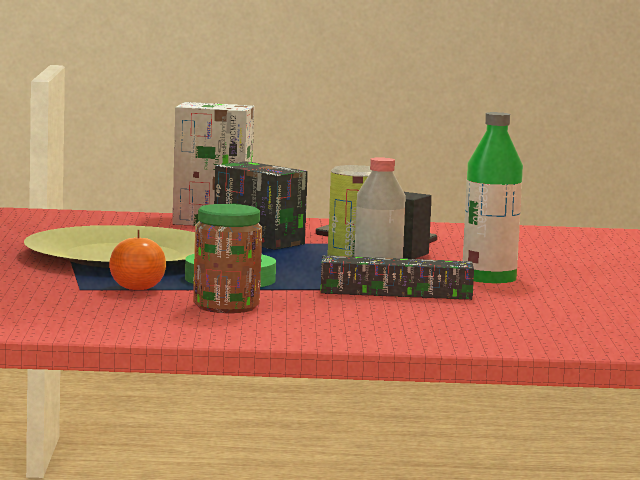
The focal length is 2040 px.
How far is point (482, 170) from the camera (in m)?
2.487
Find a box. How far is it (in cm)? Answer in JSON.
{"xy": [397, 277], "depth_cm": 239.6}
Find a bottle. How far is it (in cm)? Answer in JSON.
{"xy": [493, 204], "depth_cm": 248.9}
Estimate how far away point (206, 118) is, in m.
2.791
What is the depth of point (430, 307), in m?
2.356
